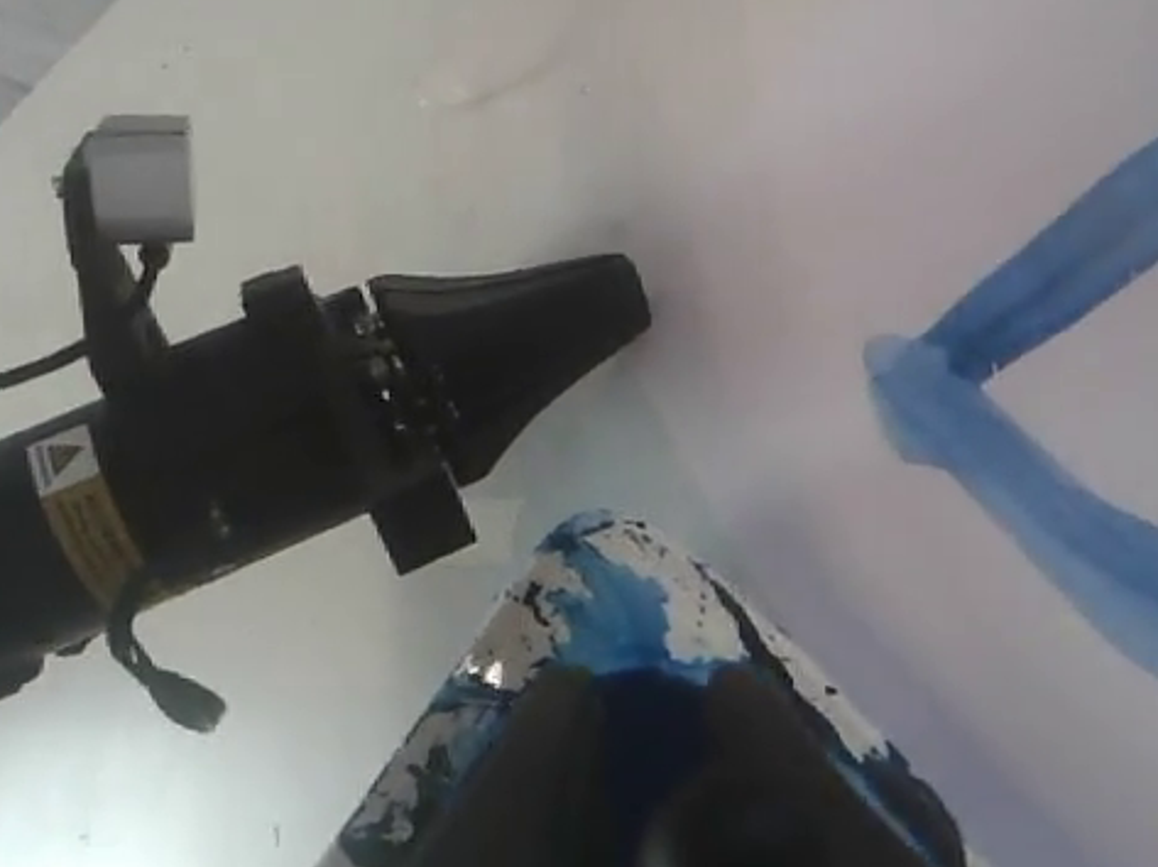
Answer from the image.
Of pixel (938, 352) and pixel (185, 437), pixel (938, 352) is lower.
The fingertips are 6.5 inches off the table.
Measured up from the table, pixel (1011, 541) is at 0.0 inches.
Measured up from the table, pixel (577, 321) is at 1.2 inches.
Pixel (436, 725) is 0.7 inches above the table.
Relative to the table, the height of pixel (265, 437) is 4.0 inches.
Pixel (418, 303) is 2.7 inches above the table.
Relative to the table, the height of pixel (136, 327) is 5.1 inches.
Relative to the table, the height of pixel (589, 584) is 0.8 inches.
